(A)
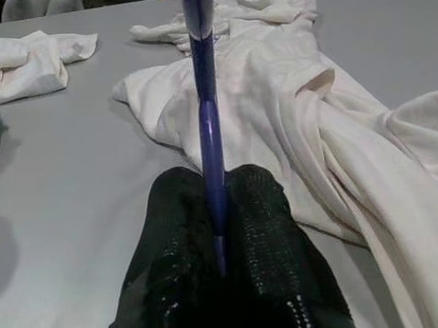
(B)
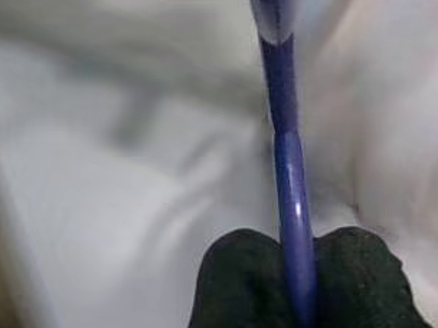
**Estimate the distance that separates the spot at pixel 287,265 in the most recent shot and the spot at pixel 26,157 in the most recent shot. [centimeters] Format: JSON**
{"value_cm": 20.8}

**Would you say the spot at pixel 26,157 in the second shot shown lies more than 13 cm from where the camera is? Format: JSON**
{"value": true}

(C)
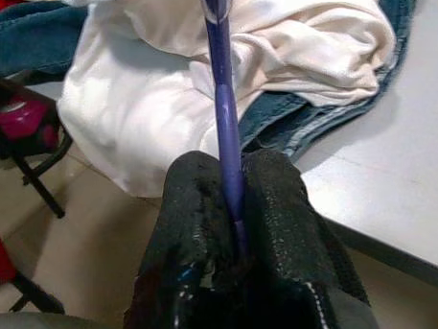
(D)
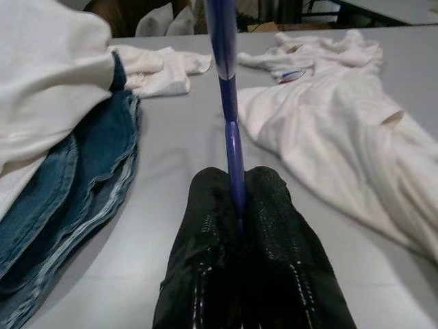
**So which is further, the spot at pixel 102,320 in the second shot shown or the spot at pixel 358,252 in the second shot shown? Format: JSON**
{"value": "spot at pixel 102,320 in the second shot shown"}

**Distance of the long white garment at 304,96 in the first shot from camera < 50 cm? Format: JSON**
{"value": true}

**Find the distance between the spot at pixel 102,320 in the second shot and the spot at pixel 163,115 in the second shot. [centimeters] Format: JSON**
{"value_cm": 14.4}

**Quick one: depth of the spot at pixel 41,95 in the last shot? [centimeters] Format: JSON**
{"value_cm": 24.6}

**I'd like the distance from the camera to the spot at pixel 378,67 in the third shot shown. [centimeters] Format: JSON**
{"value_cm": 25.1}

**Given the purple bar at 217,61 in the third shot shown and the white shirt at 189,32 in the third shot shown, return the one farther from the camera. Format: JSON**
{"value": "white shirt"}

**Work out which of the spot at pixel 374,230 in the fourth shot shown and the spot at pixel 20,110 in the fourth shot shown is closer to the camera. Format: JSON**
{"value": "spot at pixel 374,230 in the fourth shot shown"}

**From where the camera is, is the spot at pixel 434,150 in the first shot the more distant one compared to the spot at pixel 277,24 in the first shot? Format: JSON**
{"value": false}

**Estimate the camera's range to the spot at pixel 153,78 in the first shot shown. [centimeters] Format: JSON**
{"value_cm": 34.5}

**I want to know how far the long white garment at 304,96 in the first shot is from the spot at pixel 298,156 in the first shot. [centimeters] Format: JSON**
{"value_cm": 5.0}

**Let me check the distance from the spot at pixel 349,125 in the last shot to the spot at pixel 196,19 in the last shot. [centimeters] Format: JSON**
{"value_cm": 125.0}

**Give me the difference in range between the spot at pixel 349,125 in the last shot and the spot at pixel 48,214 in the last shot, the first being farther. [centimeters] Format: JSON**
{"value_cm": 5.4}

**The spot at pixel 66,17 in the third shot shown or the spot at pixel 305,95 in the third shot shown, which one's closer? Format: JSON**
{"value": "spot at pixel 305,95 in the third shot shown"}

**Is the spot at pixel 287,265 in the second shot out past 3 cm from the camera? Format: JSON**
{"value": true}

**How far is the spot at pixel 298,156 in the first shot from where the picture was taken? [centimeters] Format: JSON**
{"value_cm": 21.8}

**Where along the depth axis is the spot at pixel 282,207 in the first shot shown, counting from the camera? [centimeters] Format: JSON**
{"value_cm": 7.9}

